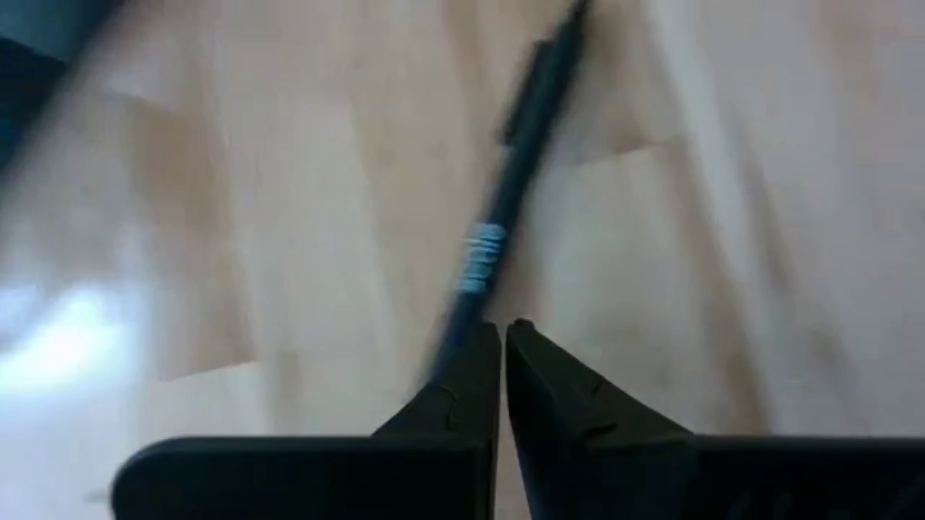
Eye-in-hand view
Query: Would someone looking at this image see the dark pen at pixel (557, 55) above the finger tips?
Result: Yes.
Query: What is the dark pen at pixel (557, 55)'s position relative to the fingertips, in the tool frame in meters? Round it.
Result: Right 0.01 m, then up 0.06 m, then forward 0.03 m.
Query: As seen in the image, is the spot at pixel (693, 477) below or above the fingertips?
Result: Below.
